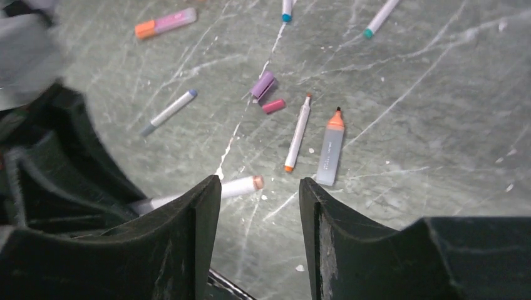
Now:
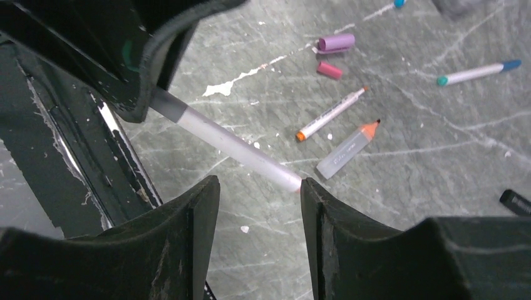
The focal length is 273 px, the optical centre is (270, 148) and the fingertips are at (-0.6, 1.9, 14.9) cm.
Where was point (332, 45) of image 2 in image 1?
[258, 91]
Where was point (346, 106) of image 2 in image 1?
[304, 119]
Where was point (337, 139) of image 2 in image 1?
[318, 148]
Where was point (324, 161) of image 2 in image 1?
[318, 173]
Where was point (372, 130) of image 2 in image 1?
[337, 121]
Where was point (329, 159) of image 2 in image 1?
[320, 169]
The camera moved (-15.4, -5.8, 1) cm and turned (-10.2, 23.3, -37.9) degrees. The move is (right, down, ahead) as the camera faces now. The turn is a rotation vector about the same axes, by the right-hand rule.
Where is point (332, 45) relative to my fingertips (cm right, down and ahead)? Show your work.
Same point in image 1: (258, 91)
Lens distortion: small
With the camera's turn undone = (258, 91) rotated by (10.2, -23.3, 37.9) degrees = (205, 1)
Disparity in x = 205 - 332 = -127 px
Pixels from centre = 205 - 270 = -65 px
Depth = (focal length * move right - pixels from centre * move ahead) / disparity = (273 * (-15.4) - (-65) * 1) / (-127) = (-4204.2 - (-65)) / (-127) = -4139.2 / (-127) = 32.6 cm
Right of the camera ≈ 7.4 cm
Down from the camera ≈ -12.5 cm
Offset = (right, down, depth) - fingertips = (7.4, -12.5, 32.6) - (-0.6, 1.9, 14.9) = (8.0, -14.4, 17.7) cm
Between the fingers? no
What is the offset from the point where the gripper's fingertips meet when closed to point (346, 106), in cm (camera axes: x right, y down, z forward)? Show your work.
Same point in image 1: (304, 119)
Lens distortion: small
With the camera's turn undone = (304, 119) rotated by (10.2, -23.3, 37.9) degrees = (226, 62)
Disparity in x = 226 - 346 = -120 px
Pixels from centre = 226 - 270 = -44 px
Depth = (focal length * move right - pixels from centre * move ahead) / disparity = (273 * (-15.4) - (-44) * 1) / (-120) = (-4204.2 - (-44)) / (-120) = -4160.2 / (-120) = 34.7 cm
Right of the camera = (x - centre x) * depth / focal length = (346 - 270) * 34.7 / 273 = 9.7 cm
Down from the camera = (y - centre y) * depth / focal length = (106 - 148) * 34.7 / 273 = -5.3 cm
Offset = (right, down, depth) - fingertips = (9.7, -5.3, 34.7) - (-0.6, 1.9, 14.9) = (10.3, -7.2, 19.8) cm
Between the fingers? no
